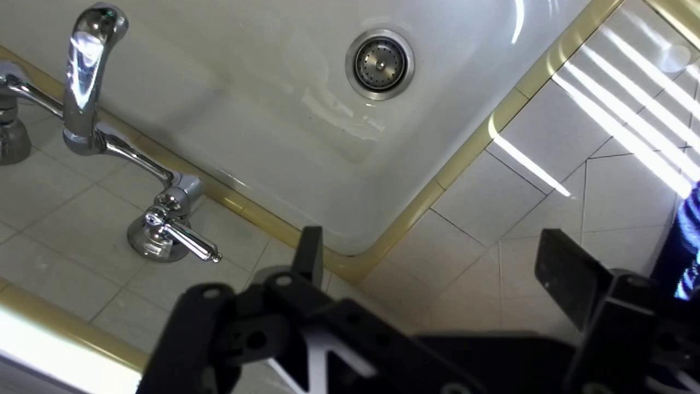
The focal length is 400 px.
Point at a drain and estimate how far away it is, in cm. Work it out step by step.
Location: (380, 55)
Edge pixels: (379, 29), (379, 99)
Size in the image = 99 - 29 = 70 px
Real size ~ 11.0 cm
Depth = focal length * real size / size in the image = 400 * 11.0 / 70 = 62.9 cm
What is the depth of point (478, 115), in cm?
53.5
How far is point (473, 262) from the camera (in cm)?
59.9
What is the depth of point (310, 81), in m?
0.684
